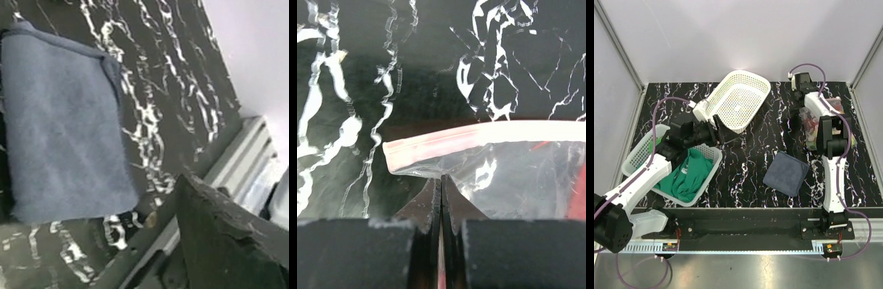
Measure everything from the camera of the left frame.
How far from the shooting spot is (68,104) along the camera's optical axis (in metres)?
0.45

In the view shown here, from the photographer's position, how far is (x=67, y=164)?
1.414ft

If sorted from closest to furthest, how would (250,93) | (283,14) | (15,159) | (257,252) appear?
(257,252)
(15,159)
(283,14)
(250,93)

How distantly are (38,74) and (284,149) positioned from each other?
0.58 metres

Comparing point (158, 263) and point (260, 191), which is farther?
point (260, 191)

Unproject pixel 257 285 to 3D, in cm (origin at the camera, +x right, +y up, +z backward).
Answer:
(1.9, -2.5, -9.0)

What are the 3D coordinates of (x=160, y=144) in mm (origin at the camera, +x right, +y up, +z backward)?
(18, 1, -602)

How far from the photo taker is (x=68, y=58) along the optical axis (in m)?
0.46

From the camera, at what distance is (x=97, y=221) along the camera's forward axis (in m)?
0.49

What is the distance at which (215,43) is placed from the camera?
775 mm

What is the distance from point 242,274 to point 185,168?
1.790ft

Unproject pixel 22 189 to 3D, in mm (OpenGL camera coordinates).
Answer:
(-100, -37, -390)

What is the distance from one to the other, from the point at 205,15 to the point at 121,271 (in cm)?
43.2

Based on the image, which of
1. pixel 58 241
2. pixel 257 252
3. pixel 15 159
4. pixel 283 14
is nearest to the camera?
pixel 257 252

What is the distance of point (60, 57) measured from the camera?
447 millimetres

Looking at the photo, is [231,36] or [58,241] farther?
[231,36]

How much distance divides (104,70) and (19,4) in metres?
0.11

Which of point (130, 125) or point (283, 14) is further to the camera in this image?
point (283, 14)

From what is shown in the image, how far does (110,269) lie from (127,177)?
0.308ft

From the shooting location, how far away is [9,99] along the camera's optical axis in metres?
0.40

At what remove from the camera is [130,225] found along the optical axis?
532 millimetres

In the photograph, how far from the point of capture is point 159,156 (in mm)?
598

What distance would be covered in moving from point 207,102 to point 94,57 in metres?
0.26
